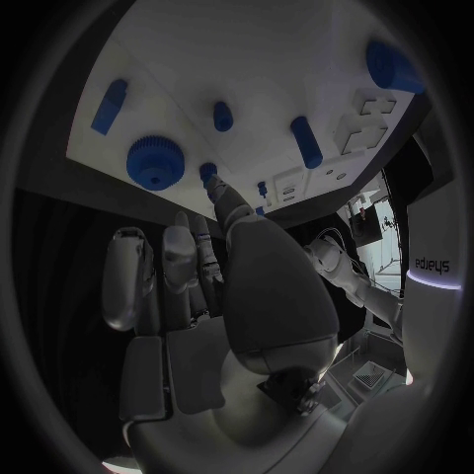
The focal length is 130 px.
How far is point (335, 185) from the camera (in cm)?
25.6
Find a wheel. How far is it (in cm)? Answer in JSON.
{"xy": [153, 163], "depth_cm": 10.2}
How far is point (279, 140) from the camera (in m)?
0.116
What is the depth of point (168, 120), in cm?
8.7
